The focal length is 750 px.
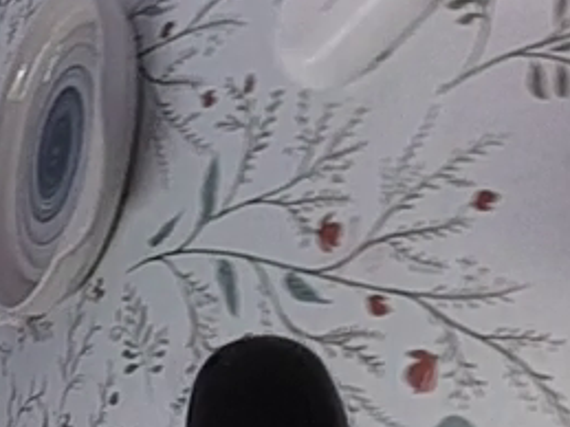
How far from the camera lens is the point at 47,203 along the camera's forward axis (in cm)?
40.0

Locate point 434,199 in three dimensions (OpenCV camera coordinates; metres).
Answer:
(0.040, -0.004, 0.196)

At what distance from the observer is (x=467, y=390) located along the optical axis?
0.583 ft

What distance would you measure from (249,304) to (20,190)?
9.78 inches

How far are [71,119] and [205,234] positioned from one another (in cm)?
14.8

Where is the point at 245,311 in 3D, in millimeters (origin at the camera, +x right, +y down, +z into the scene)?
(-14, 33, 256)

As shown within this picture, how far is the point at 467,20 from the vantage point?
196mm

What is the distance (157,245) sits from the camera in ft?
1.027

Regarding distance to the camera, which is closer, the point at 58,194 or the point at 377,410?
the point at 377,410

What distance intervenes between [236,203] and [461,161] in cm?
10.2

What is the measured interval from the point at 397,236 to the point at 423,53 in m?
0.052

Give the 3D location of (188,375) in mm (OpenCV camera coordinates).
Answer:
(-37, 61, 279)

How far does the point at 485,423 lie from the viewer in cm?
17.1

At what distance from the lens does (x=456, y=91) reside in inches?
7.72

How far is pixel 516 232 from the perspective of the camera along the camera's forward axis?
0.572 ft

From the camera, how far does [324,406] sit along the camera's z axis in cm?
9.0

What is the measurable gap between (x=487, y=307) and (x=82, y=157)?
0.813 feet

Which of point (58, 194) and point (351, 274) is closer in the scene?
point (351, 274)

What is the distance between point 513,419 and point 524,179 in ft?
0.187

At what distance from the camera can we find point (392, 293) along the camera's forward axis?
20.4 centimetres
